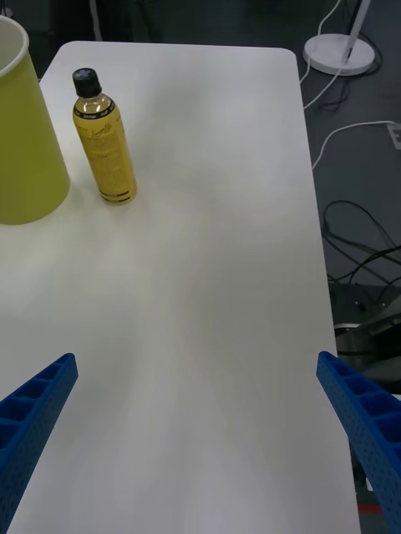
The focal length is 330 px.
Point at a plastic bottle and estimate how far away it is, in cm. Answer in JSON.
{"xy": [104, 138], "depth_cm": 44.4}
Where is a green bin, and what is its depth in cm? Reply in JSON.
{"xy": [26, 142], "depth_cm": 44.0}
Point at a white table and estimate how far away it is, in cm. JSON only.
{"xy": [201, 275], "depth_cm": 47.9}
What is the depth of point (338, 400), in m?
0.14
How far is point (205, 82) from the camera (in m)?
0.74
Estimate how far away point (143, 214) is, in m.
0.54
